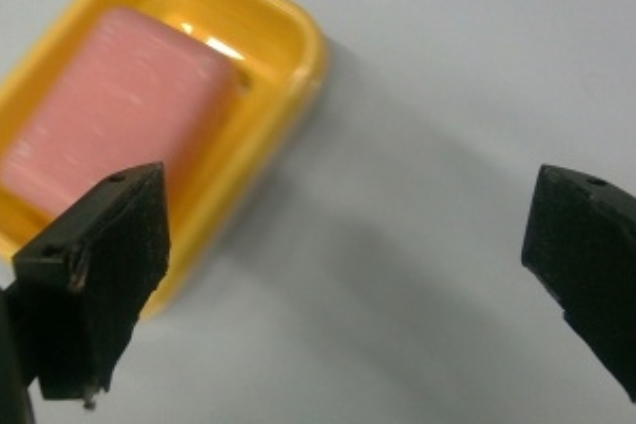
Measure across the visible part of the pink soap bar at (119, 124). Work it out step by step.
True size ~ 5.2 cm
Endpoints: (54, 85), (185, 164)
Size in the image = sqrt((185 - 54)**2 + (164 - 85)**2) = 153 px
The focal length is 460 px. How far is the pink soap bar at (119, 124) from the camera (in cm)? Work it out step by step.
Depth = focal length * true size / size in the image = 460 * 5.2 / 153 = 15.6 cm
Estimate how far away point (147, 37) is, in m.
0.161
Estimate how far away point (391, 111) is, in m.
0.196
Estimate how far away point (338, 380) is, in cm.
16.9
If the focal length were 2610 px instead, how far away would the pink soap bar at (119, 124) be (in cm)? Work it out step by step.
Depth = focal length * true size / size in the image = 2610 * 5.2 / 153 = 88.7 cm
